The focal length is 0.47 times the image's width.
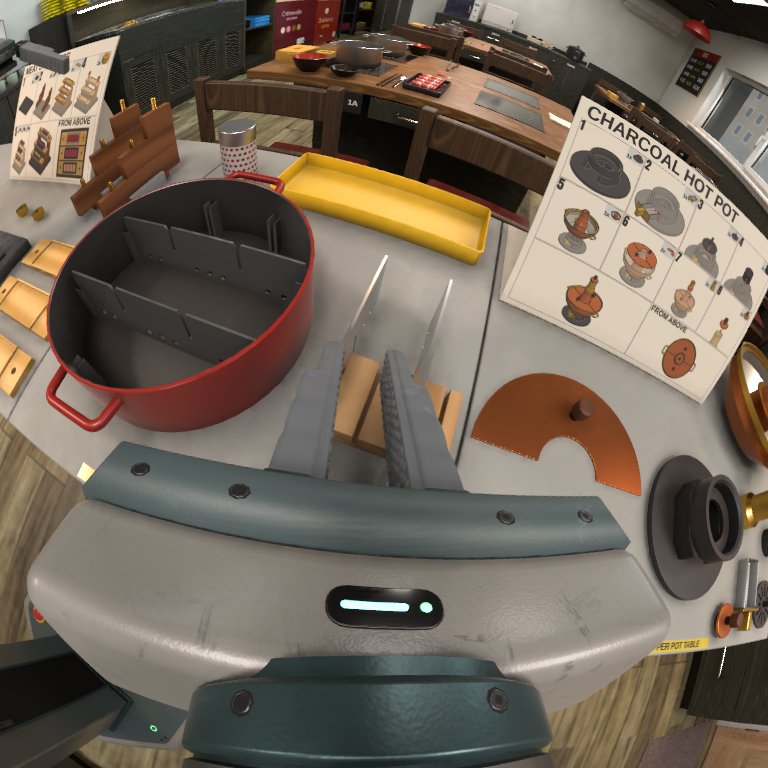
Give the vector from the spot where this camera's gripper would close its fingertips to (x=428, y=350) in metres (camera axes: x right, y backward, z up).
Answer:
(0.050, -0.096, 0.017)

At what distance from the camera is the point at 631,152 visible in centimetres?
31.2

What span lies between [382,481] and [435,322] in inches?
6.10

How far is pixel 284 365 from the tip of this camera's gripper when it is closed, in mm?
151

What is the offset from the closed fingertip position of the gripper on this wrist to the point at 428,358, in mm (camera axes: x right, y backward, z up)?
(47, -71, 9)

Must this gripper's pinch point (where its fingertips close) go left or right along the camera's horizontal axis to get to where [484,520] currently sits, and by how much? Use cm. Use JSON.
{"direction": "right", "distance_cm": 3.4}

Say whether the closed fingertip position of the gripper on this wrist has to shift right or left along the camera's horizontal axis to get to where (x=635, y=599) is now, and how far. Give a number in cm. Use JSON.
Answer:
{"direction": "right", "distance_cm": 6.4}

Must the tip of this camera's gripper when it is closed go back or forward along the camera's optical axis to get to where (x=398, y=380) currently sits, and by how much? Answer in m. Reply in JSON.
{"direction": "back", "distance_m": 0.042}

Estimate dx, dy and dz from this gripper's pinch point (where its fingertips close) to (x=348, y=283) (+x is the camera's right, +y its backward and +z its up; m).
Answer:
(-0.031, -0.214, 0.110)

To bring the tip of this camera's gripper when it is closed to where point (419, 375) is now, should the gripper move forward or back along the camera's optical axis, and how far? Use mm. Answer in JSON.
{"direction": "forward", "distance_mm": 94}

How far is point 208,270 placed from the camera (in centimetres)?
36.9

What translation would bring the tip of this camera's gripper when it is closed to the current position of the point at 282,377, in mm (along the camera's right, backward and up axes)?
(-88, -138, -5)

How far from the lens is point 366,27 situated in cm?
463.8

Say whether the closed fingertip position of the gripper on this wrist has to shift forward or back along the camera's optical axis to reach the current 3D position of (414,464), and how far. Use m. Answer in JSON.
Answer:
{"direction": "back", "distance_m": 0.100}

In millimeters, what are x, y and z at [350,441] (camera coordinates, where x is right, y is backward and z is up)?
(-30, -321, -52)

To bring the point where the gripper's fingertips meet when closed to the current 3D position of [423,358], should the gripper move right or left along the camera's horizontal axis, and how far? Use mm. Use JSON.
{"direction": "right", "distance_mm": 48}

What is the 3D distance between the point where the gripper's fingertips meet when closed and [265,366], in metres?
0.128

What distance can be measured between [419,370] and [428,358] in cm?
4.1

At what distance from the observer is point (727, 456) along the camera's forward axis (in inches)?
16.55
